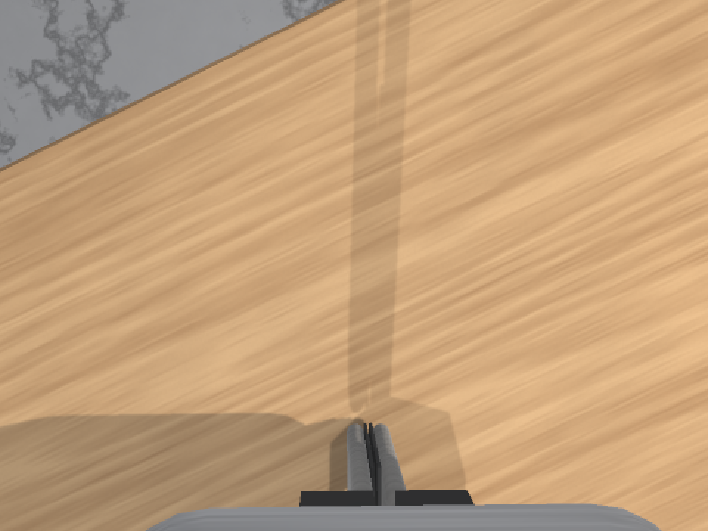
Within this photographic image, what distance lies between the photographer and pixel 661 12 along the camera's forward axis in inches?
6.66

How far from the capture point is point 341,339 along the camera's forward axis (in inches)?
6.63

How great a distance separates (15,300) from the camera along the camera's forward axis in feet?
0.533

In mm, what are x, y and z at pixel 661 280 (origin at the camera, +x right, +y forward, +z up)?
(102, 173, -5)

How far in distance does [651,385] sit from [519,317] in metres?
0.050

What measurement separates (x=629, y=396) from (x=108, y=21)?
1.083 metres

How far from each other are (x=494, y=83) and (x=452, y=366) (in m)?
0.095

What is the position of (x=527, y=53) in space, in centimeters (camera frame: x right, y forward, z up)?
(5.6, 16.8, 6.9)

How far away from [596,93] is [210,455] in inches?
6.91

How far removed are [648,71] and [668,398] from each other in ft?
0.358

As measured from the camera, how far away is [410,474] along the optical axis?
17.2 cm

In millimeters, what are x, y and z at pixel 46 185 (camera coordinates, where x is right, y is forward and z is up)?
(-101, 161, 26)

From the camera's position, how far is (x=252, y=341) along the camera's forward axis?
0.167 metres

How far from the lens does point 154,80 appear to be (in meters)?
0.954

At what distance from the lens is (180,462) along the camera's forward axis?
0.168m

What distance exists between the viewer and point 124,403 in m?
0.166

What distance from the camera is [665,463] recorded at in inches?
6.92
